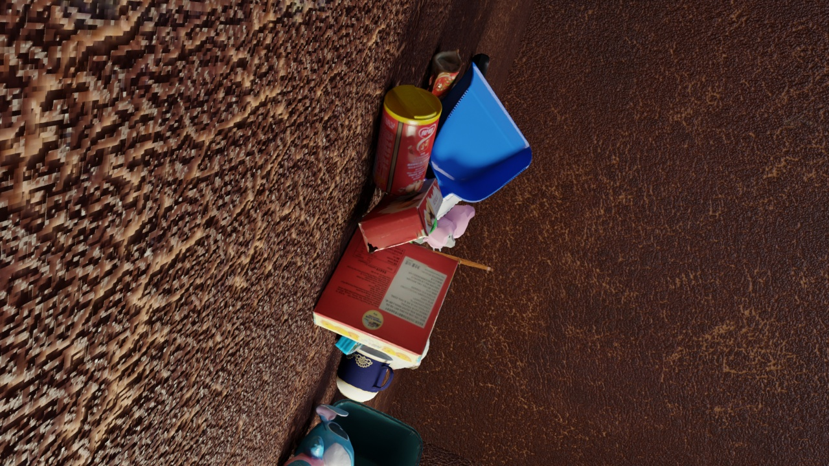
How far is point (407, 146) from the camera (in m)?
0.681
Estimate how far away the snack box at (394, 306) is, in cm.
75.9
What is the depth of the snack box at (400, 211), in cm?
78.9
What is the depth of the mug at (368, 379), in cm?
107.6
